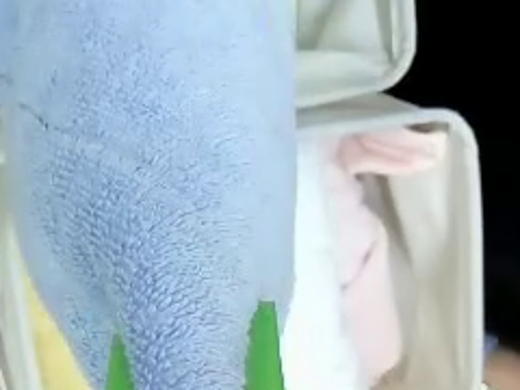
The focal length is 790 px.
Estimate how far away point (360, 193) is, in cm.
50.4
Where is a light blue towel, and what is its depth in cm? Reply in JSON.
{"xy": [141, 107], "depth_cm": 15.3}
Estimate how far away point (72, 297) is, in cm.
15.1
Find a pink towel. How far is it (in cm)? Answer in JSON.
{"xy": [378, 157], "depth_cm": 48.7}
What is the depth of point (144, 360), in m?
0.132
